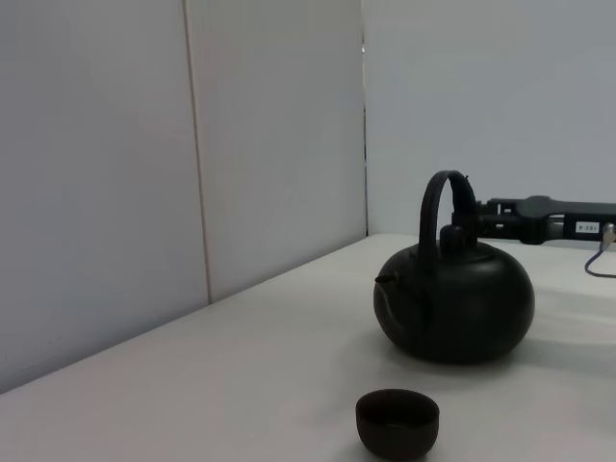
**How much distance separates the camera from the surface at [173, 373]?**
Roughly 50.3 centimetres from the viewpoint.

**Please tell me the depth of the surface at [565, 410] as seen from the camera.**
Looks like 40.8 centimetres.

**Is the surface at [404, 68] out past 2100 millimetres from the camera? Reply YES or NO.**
NO

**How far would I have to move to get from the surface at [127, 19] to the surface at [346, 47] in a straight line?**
Roughly 41.4 centimetres in a straight line.

